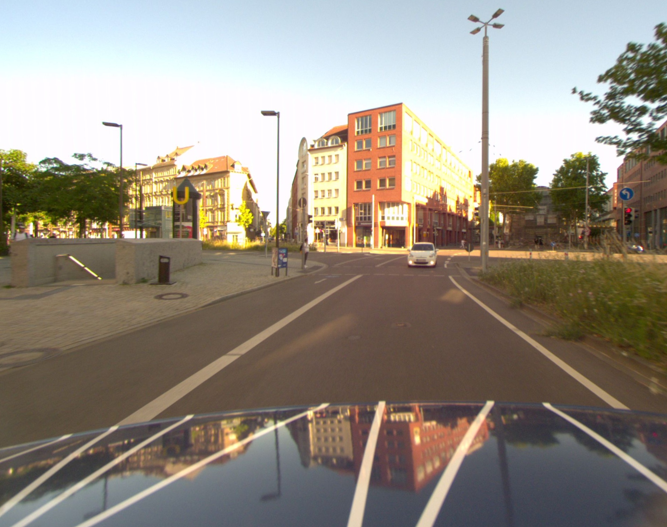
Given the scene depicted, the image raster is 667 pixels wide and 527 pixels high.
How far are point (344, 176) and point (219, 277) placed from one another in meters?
42.1

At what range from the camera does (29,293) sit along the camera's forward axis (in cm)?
1009

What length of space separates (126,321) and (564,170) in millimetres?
70793

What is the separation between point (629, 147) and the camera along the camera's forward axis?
4.82 metres

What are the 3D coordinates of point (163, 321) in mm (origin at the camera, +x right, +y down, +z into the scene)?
(-3622, 1244, 7818)

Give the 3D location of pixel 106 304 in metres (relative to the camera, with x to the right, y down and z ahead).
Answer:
(-5.50, 0.98, 9.08)

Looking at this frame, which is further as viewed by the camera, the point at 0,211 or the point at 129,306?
the point at 0,211

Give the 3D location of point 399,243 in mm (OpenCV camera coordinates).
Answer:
(12423, -3679, 57225)

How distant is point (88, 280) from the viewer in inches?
528

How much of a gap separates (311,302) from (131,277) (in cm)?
570

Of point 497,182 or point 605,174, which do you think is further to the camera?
point 605,174

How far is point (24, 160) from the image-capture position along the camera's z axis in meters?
30.2

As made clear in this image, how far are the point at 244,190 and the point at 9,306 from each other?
214ft

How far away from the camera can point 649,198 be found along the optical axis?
4856cm

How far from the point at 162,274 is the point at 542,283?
10.9 meters

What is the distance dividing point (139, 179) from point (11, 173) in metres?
11.0

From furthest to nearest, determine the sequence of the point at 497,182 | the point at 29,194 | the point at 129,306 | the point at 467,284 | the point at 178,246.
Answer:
1. the point at 497,182
2. the point at 29,194
3. the point at 178,246
4. the point at 467,284
5. the point at 129,306

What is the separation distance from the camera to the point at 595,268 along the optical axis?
20.4ft

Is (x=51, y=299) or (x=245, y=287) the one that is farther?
(x=245, y=287)

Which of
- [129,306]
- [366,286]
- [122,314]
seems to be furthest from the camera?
[366,286]

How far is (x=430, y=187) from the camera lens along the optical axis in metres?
57.6

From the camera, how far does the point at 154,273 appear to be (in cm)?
1262

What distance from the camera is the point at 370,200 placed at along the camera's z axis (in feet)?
165
